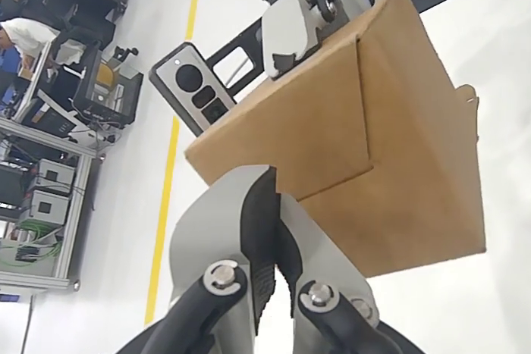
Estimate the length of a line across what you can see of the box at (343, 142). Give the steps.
True size ≈ 8.6 cm
Edges: (293, 71), (430, 263)
Apparent size = sqrt((430 - 293)^2 + (263 - 71)^2) = 236 px
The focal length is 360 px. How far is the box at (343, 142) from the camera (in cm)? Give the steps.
Depth = focal length * true size / apparent size = 360 * 8.6 / 236 = 13.1 cm
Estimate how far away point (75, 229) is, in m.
2.856
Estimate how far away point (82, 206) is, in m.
3.167
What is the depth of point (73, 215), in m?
2.859
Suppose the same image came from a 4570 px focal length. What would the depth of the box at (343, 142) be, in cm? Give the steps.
Depth = focal length * true size / apparent size = 4570 * 8.6 / 236 = 166.5 cm
